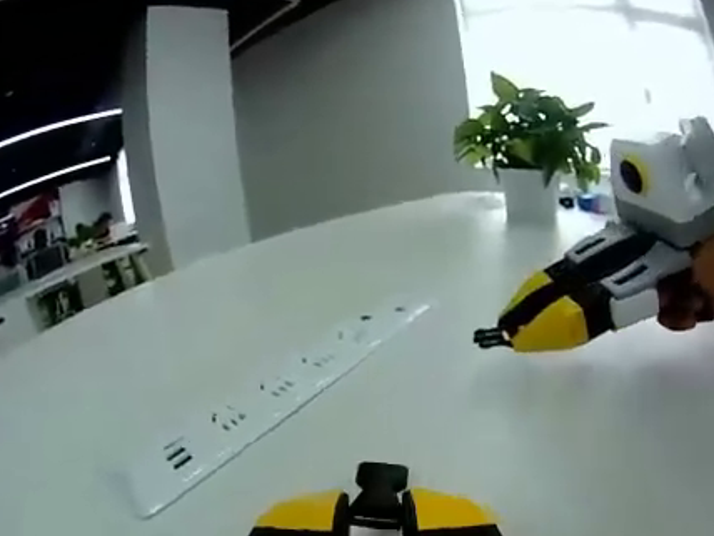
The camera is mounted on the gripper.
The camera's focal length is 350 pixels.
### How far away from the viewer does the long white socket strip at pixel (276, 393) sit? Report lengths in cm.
22.5

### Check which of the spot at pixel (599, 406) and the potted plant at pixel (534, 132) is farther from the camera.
potted plant at pixel (534, 132)

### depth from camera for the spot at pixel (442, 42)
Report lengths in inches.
79.8

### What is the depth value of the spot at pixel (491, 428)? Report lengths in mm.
169

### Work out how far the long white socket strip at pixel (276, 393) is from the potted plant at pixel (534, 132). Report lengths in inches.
28.0

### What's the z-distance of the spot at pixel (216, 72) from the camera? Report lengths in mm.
2312

